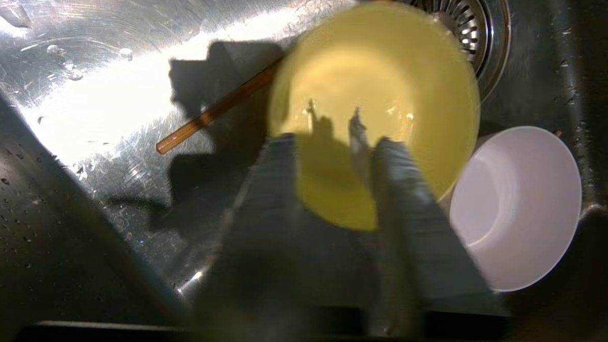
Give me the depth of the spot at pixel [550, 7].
roughly 0.25 metres
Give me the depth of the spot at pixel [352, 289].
roughly 0.25 metres
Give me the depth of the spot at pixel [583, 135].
roughly 0.30 metres
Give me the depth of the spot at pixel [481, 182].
roughly 0.27 metres
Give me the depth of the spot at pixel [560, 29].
roughly 0.26 metres
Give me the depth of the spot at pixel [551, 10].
roughly 0.25 metres
